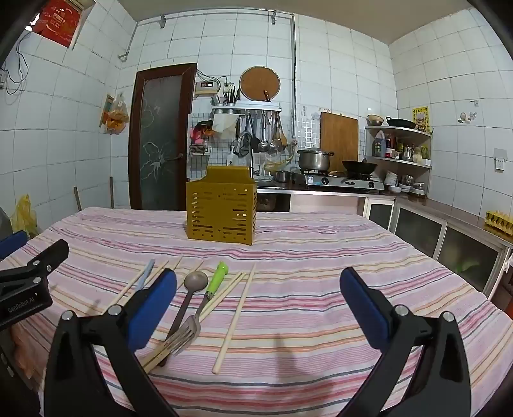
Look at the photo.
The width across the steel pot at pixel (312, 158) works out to 23.2 cm.
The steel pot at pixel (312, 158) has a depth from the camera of 137.1 cm.
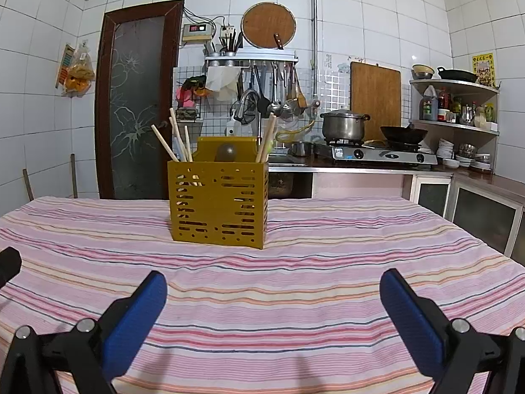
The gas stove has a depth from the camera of 127.1 cm.
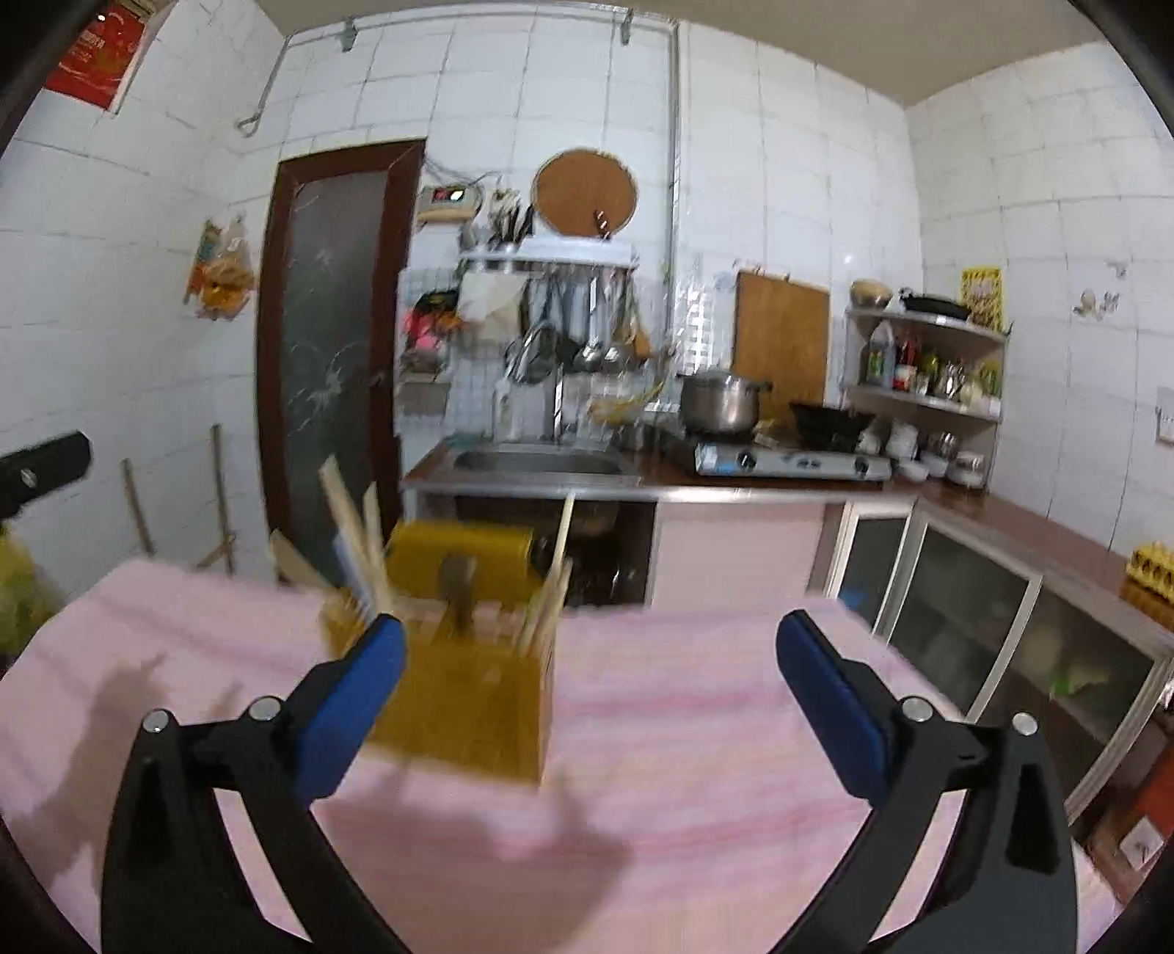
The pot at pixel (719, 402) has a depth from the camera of 122.8 cm.
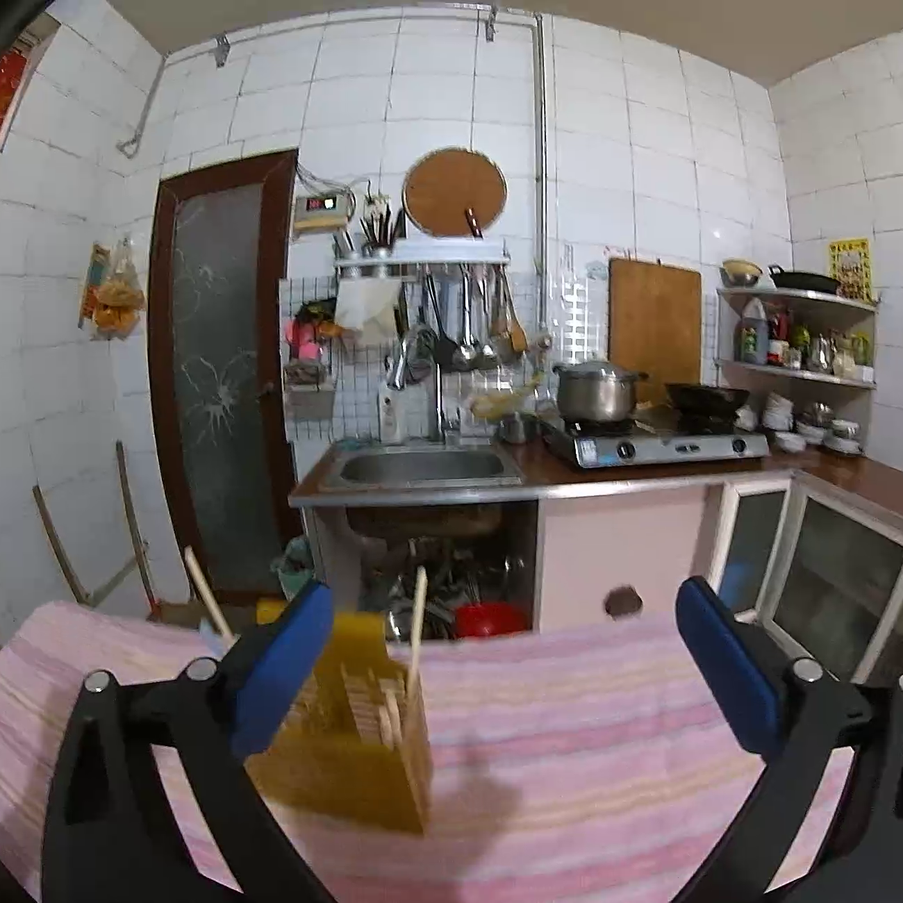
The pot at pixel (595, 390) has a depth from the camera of 119.4 cm.
